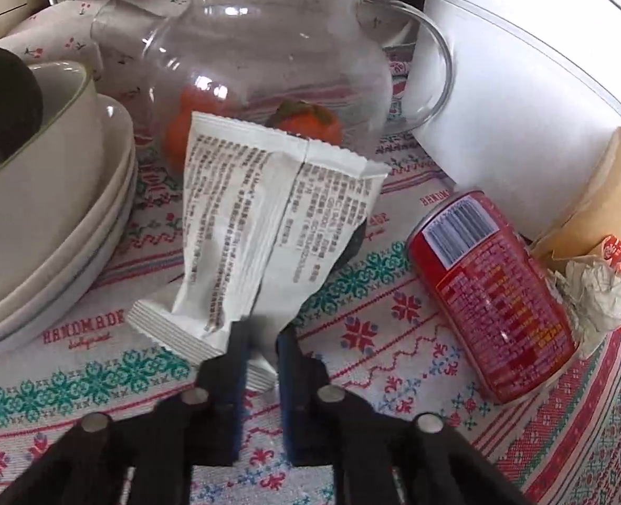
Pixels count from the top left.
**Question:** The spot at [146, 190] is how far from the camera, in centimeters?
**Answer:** Maybe 15.1 centimeters.

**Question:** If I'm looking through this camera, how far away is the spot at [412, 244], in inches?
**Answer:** I'd estimate 5.4 inches.

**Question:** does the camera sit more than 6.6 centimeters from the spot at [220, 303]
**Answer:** Yes

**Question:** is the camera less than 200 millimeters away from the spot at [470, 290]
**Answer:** Yes

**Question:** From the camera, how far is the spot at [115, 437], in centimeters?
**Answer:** It's 5.7 centimeters away.

